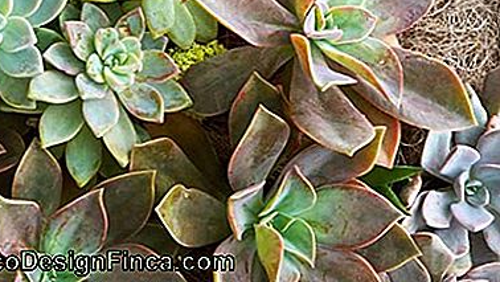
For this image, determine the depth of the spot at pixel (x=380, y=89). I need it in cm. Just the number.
74
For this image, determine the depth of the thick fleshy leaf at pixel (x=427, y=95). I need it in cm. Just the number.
76
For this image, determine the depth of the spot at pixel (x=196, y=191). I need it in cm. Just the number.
75
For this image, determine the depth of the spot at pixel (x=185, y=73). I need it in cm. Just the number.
79
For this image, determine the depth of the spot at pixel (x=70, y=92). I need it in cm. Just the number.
76
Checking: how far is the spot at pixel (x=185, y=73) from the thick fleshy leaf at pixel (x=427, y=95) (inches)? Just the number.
5
